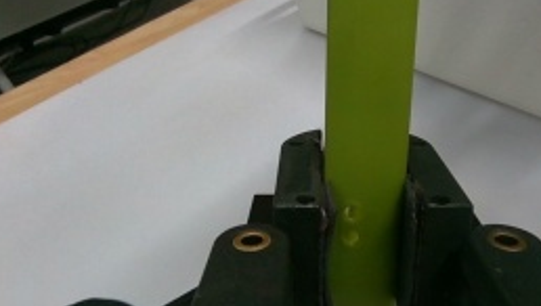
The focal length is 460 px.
Of the surface at (370, 68) and the surface at (504, 28), which lies nearer to the camera? Answer: the surface at (370, 68)
The surface at (525, 66) further away than the surface at (273, 89)? Answer yes or no. Answer: no
What's the depth of the surface at (424, 298) in this frame? Answer: approximately 0.080 m
Find out if the surface at (462, 235) is farther than 0.1 m from the camera
Answer yes or no. Answer: no
Tell me the distance between the camera and the surface at (374, 183). Answer: approximately 0.084 m
I want to know how far the surface at (273, 89) is from the surface at (504, 28). Answer: approximately 0.164 m
